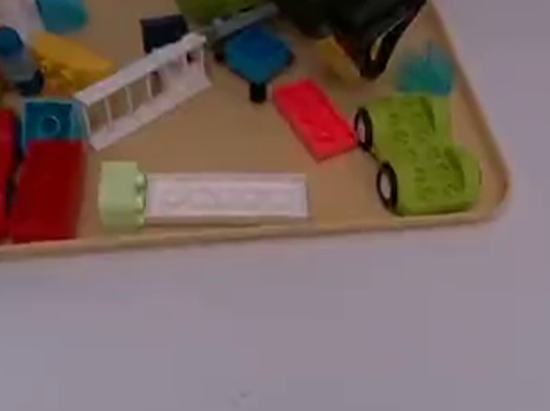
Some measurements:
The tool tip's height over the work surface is 26 centimetres.
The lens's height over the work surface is 35 centimetres.
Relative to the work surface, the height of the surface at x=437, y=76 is 2 centimetres.
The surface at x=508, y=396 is 0 centimetres above the work surface.
